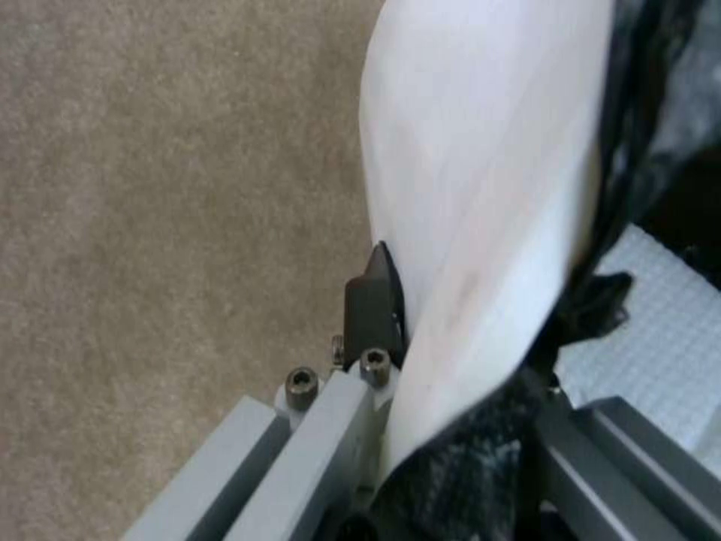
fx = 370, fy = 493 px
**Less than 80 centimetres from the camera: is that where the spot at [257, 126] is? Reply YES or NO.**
YES

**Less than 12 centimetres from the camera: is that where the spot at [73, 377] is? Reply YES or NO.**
NO

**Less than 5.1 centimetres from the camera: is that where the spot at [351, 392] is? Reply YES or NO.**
NO

